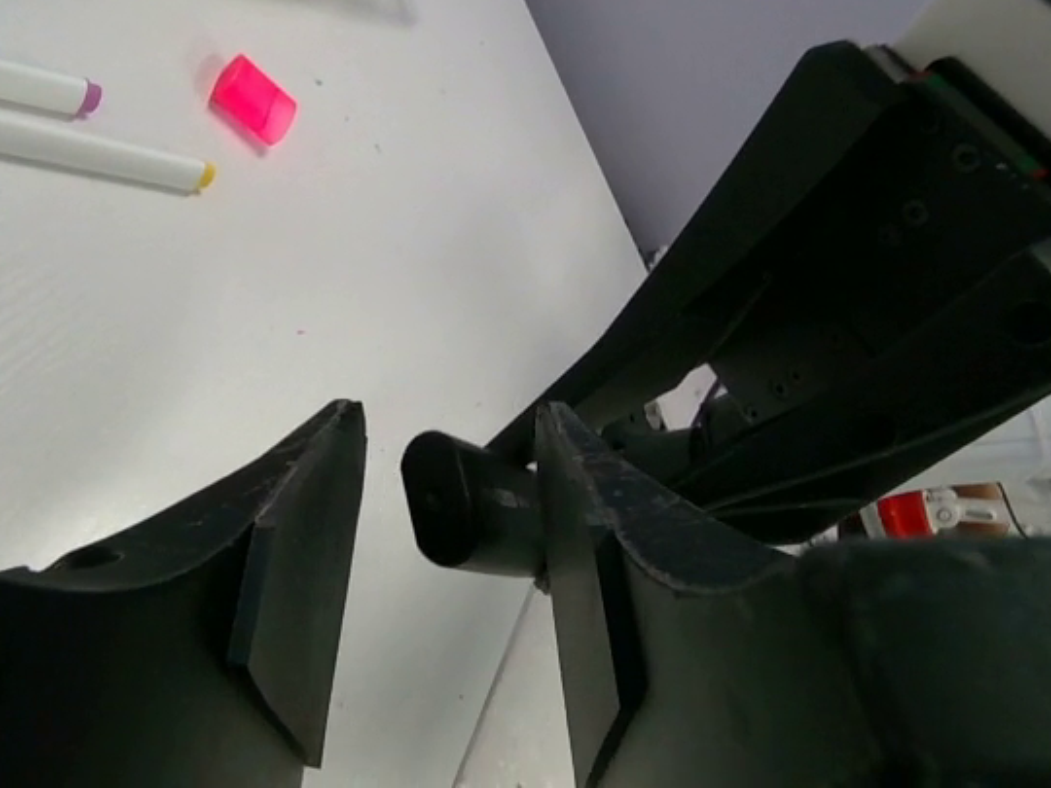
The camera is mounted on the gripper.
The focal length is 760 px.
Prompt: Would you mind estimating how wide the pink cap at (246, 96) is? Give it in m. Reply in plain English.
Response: The true width of the pink cap at (246, 96) is 0.023 m.

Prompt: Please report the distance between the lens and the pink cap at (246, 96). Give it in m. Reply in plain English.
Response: The distance from the camera to the pink cap at (246, 96) is 0.311 m.

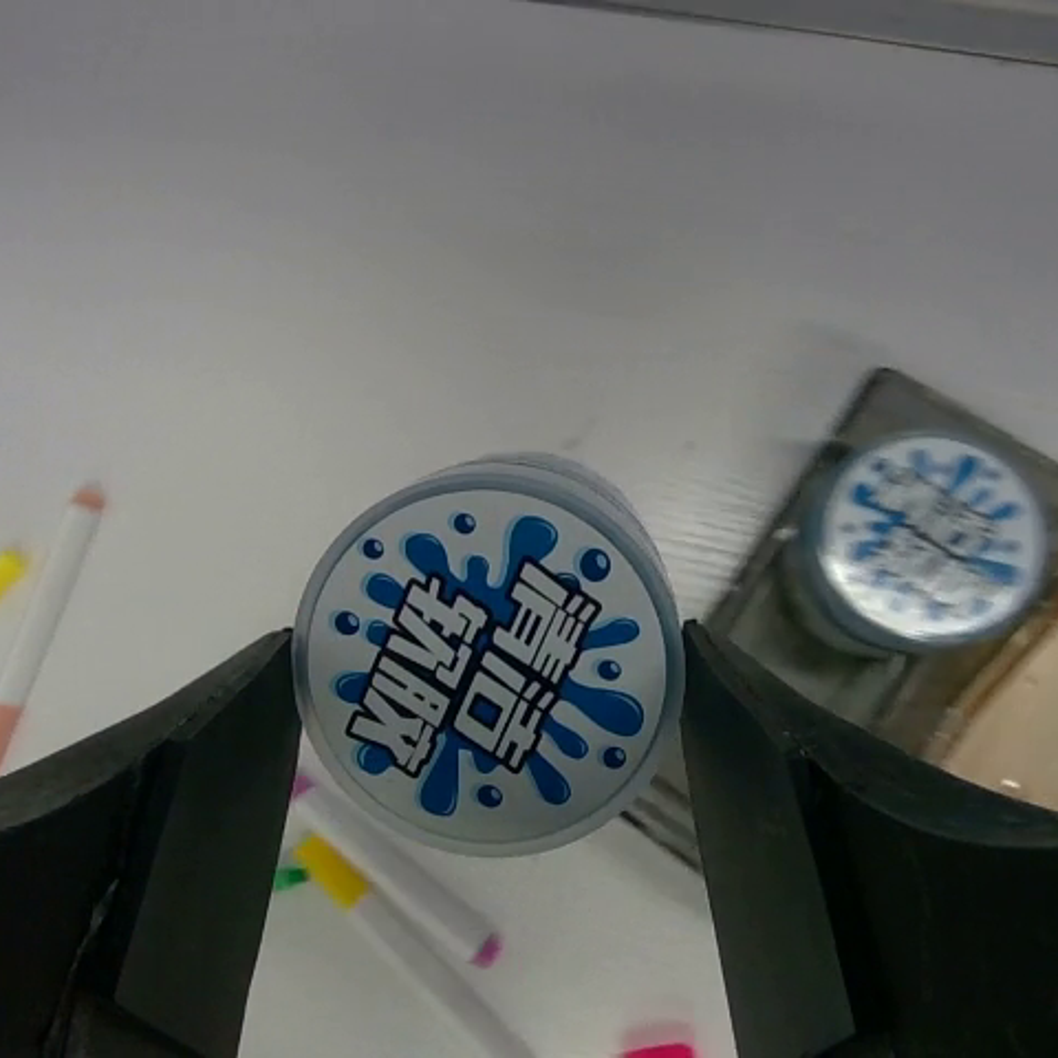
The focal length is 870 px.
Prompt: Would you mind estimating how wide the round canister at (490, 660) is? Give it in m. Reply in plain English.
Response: The true width of the round canister at (490, 660) is 0.063 m.

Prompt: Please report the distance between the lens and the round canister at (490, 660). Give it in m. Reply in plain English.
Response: The distance from the camera to the round canister at (490, 660) is 0.139 m.

